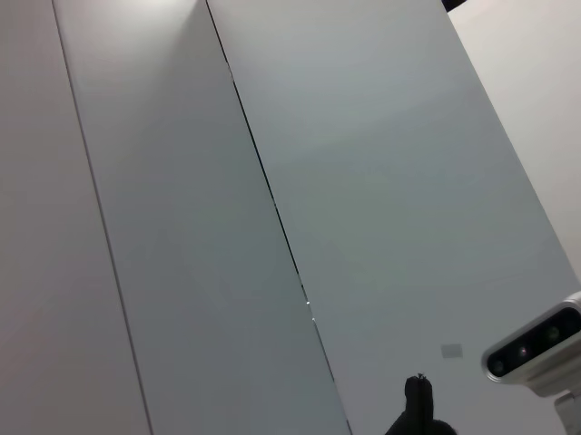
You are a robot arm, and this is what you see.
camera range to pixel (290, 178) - 1.052 m
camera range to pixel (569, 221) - 1.949 m
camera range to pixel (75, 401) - 0.511 m
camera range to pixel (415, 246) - 0.921 m
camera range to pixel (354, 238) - 0.972 m
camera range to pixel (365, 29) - 1.036 m
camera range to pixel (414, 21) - 0.995 m
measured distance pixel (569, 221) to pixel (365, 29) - 1.295 m
